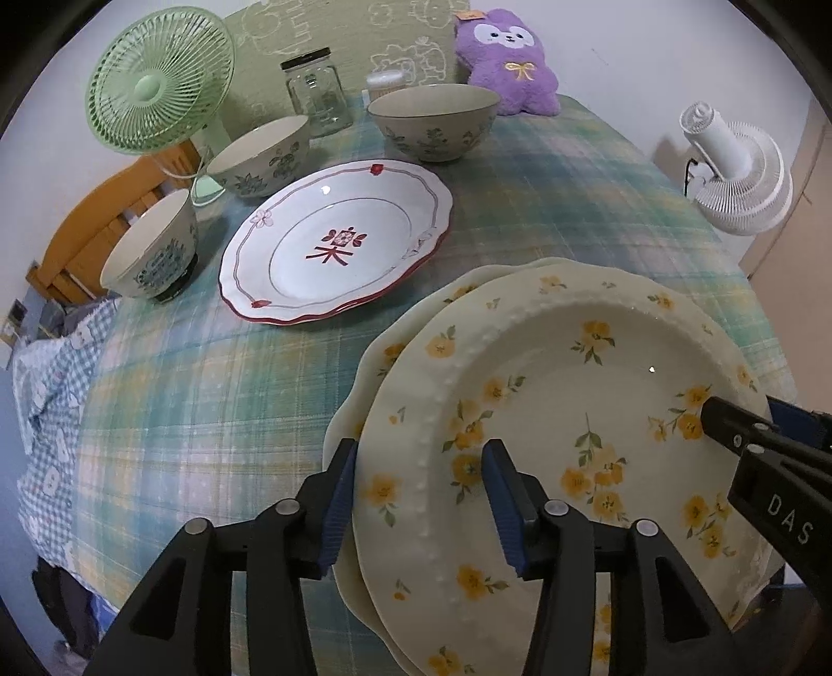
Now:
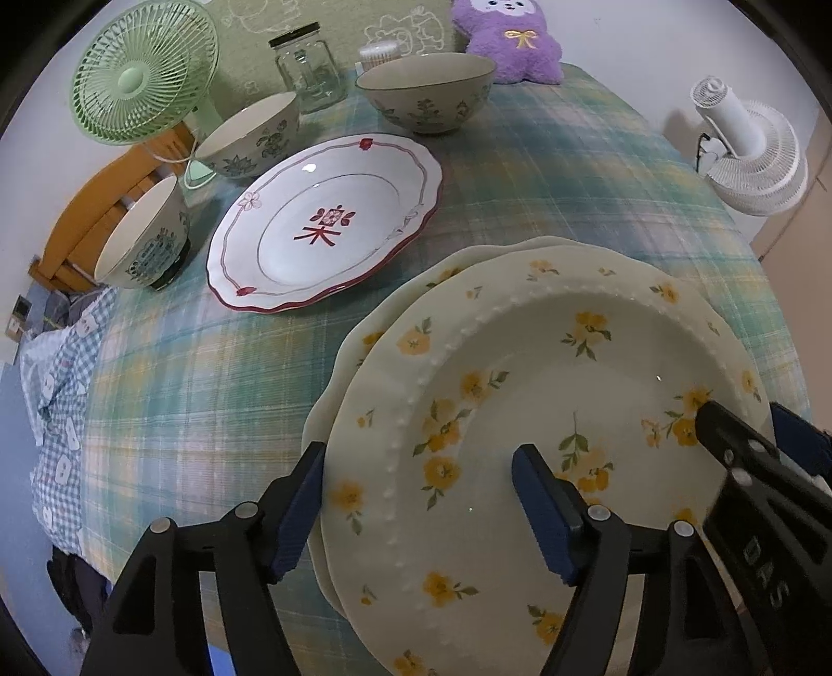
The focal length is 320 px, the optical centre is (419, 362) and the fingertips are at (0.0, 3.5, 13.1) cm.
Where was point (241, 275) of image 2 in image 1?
[254, 289]
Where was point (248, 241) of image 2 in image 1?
[260, 257]
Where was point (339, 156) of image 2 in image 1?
[350, 179]
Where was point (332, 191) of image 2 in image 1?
[342, 213]
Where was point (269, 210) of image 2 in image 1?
[281, 228]
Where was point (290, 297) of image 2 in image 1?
[308, 310]
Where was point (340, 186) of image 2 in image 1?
[351, 209]
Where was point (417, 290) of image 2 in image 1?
[435, 306]
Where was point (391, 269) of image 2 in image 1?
[405, 288]
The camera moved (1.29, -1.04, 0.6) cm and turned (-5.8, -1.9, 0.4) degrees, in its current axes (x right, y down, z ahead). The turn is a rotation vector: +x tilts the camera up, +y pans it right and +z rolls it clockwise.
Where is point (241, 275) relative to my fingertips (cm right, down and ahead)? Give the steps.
In image 1: (254, 289)
Lens distortion: too large to triangulate
Depth by eye ≈ 18.8 cm
Right of the camera ≈ -12.1 cm
Down from the camera ≈ -6.0 cm
Offset = (right, down, depth) - fingertips = (-12.1, -6.0, 18.8) - (0.0, 3.5, 13.1) = (-12.1, -9.5, 5.7) cm
Is that point where the fingertips would close? no
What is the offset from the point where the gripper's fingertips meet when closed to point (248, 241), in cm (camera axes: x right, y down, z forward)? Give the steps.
In image 1: (260, 257)
Lens distortion: too large to triangulate
Depth by eye ≈ 21.1 cm
Right of the camera ≈ -13.3 cm
Down from the camera ≈ -9.5 cm
Offset = (right, down, depth) - fingertips = (-13.3, -9.5, 21.1) - (0.0, 3.5, 13.1) = (-13.3, -13.0, 8.0) cm
Is that point where the fingertips would close? no
